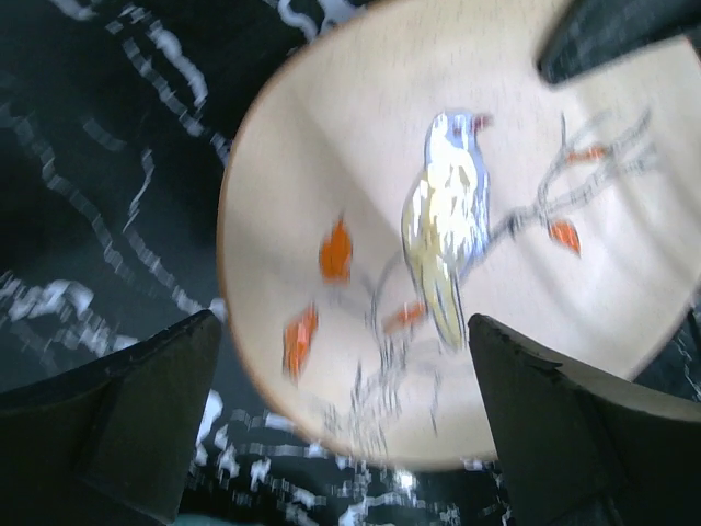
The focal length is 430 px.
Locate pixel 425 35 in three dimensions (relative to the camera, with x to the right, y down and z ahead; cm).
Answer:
(2.4, -7.6, 13.9)

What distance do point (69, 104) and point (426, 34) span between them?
4.84 inches

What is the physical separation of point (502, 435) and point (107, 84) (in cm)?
16.8

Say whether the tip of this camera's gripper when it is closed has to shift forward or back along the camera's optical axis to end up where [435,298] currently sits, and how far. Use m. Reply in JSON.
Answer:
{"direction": "forward", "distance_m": 0.035}

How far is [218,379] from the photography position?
20.8 centimetres

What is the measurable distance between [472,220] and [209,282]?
0.373ft

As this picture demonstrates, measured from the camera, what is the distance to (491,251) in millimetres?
181

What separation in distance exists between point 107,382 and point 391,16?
0.13 metres

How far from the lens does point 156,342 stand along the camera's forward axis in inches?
4.24

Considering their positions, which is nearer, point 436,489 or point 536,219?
point 536,219

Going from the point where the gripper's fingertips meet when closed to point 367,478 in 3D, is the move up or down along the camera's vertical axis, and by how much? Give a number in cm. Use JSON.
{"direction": "down", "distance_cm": 11.1}

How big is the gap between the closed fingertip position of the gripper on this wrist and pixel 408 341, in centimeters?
4.7

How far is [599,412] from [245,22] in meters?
0.15

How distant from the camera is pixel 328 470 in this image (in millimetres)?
252

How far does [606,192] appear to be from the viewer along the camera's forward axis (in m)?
0.17

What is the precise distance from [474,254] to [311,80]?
95 millimetres

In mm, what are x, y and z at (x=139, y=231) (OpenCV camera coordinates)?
(-84, -14, 169)

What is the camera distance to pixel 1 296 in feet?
0.56

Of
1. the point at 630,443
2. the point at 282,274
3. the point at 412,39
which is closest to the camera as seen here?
the point at 630,443

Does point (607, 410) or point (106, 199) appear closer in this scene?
point (607, 410)

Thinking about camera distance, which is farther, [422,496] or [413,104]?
[422,496]

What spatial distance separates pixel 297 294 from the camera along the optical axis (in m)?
0.17

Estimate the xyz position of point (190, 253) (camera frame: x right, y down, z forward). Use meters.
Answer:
(-0.067, -0.006, 0.176)

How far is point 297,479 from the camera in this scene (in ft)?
0.83

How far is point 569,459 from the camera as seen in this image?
0.272ft

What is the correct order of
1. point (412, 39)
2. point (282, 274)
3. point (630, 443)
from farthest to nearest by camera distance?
point (282, 274), point (412, 39), point (630, 443)

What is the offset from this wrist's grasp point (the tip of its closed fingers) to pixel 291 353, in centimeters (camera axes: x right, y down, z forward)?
(-2.2, 1.5, 1.9)
